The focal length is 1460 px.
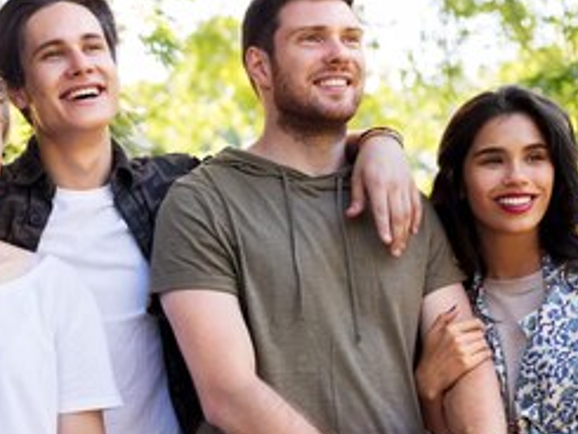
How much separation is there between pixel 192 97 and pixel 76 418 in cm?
519

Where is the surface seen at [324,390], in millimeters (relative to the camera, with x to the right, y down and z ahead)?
(75, 370, 3124)

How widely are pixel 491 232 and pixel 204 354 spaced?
82cm

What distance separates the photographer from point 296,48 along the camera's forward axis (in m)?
3.32

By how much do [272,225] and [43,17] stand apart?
0.78 m

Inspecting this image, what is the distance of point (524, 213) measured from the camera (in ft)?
11.0

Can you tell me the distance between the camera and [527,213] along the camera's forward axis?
11.0ft

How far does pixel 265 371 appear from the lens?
3110 mm

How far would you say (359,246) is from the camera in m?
3.25

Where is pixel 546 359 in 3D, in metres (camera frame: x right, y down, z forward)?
(0.56, 0.31, 3.25)

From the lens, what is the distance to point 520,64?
698cm

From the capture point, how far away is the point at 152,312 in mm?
3331

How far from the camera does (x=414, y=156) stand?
658 centimetres

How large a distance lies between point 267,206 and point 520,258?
64 cm

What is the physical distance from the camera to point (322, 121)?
3311 millimetres

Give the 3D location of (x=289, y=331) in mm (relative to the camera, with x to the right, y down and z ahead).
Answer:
(0, 247, 3150)

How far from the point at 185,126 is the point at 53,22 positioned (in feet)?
14.7

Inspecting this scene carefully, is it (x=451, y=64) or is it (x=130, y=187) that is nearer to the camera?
(x=130, y=187)

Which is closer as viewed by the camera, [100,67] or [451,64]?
[100,67]

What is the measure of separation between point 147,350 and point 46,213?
15.7 inches

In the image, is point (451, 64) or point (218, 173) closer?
point (218, 173)
